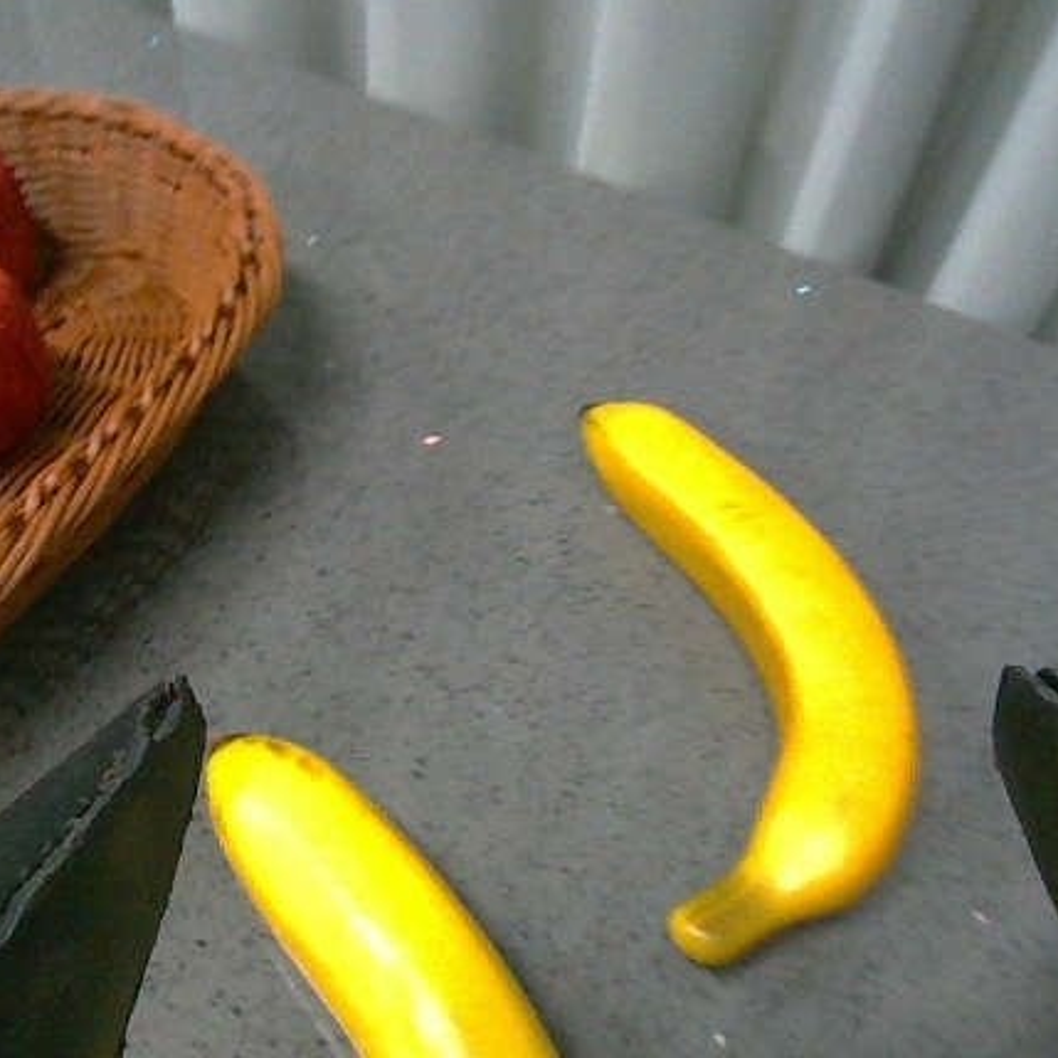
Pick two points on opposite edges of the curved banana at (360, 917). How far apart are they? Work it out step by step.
Actual size ~ 3.6 cm
Edges: (296, 964), (430, 867)
Size in the image = sqrt((430 - 296)**2 + (964 - 867)**2) = 165 px
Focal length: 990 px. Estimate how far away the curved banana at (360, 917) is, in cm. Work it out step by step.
Distance from the camera = focal length * actual size / size in the image = 990 * 3.6 / 165 = 21.6 cm
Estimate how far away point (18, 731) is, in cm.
28.2
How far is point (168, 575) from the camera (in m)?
0.323
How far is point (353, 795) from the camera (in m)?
0.240
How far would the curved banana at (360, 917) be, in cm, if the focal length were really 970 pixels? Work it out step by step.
Distance from the camera = focal length * actual size / size in the image = 970 * 3.6 / 165 = 21.2 cm
